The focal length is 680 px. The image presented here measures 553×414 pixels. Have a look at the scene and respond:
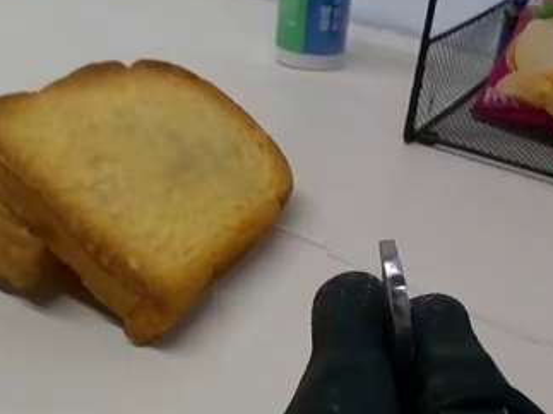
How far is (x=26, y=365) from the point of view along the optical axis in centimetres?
24.1

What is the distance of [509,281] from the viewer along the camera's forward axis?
312 millimetres

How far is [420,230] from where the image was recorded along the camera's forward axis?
1.137ft

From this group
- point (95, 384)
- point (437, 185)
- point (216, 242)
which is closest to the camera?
point (95, 384)

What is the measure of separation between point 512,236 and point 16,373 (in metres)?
0.245

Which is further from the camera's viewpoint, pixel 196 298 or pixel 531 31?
pixel 531 31

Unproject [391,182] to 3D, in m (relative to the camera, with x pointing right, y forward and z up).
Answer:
(0.066, 0.391, 0.014)

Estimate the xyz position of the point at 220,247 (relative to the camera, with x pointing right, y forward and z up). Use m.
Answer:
(-0.023, 0.282, -0.017)

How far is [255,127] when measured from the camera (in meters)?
0.351

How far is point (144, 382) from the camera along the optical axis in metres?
0.238

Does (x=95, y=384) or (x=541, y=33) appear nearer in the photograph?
(x=95, y=384)

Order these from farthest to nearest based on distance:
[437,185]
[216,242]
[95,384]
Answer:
[437,185]
[216,242]
[95,384]

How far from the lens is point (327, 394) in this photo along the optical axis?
6.8 centimetres

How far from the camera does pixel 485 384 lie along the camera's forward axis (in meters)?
0.070

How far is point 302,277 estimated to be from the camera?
0.301m

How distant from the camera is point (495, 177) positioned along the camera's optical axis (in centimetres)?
40.9

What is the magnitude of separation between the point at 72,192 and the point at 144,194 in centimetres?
3.0

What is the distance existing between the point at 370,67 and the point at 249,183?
28.8 cm

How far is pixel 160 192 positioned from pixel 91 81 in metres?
0.065

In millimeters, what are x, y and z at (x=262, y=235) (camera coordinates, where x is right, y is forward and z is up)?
(-6, 316, -14)

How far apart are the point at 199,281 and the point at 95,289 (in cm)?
3.9

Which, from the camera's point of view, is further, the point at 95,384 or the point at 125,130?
the point at 125,130

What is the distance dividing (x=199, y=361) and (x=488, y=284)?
0.465ft
